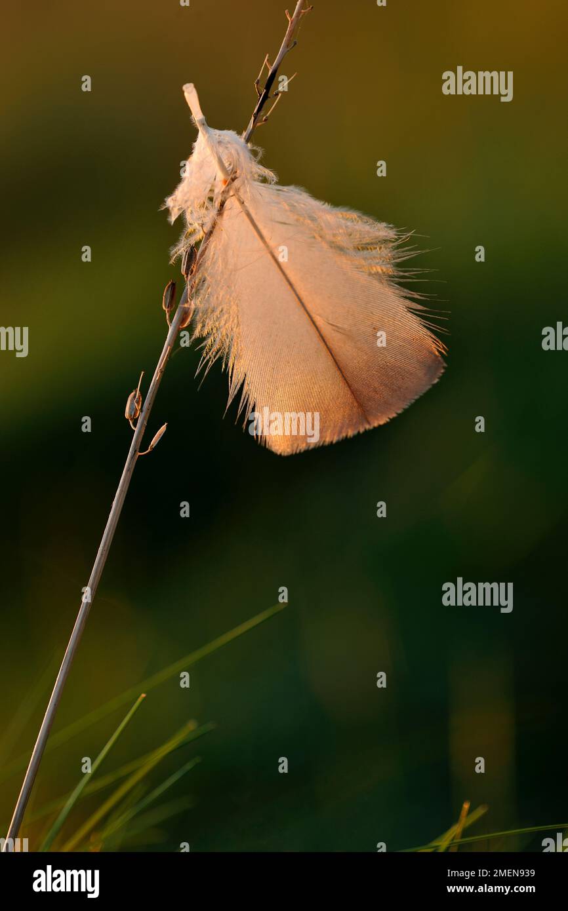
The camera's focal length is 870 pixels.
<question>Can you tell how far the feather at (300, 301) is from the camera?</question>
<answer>141 mm.</answer>
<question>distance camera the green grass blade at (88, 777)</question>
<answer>137 mm.</answer>
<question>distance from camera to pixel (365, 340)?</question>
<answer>140 mm.</answer>
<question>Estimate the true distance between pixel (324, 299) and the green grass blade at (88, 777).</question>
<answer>85 mm.</answer>
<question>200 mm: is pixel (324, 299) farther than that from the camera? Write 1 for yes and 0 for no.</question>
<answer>0</answer>
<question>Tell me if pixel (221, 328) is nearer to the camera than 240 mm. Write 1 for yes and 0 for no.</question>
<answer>1</answer>
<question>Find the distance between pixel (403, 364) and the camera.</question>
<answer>144 mm.</answer>
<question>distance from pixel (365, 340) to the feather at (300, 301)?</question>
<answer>12 mm.</answer>
